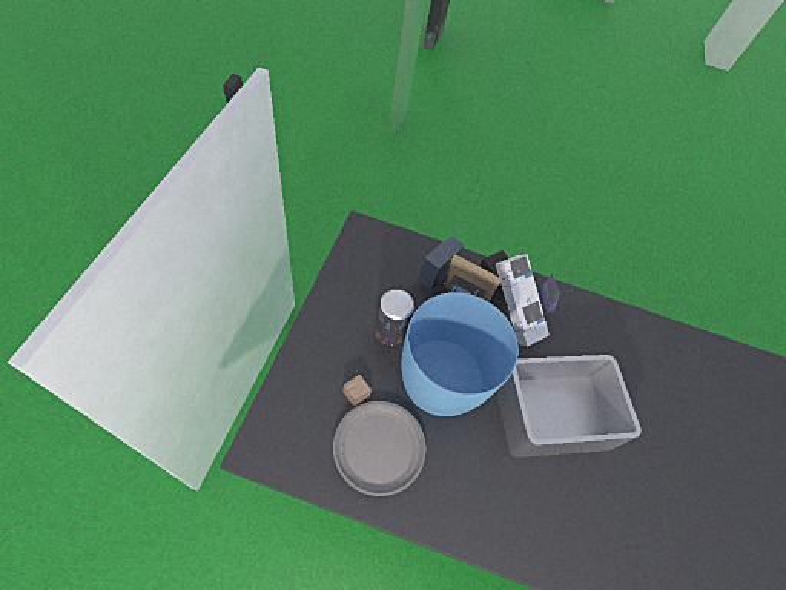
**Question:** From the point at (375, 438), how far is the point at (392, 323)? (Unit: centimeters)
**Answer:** 21.6 centimetres

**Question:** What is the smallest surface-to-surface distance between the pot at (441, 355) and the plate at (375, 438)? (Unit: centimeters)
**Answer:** 2.3 centimetres

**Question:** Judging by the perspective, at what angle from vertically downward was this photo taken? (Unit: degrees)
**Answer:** 32°

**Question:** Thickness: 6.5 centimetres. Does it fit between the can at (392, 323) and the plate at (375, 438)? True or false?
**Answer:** True

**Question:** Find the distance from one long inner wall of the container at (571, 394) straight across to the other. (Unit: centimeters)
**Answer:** 14.1 centimetres

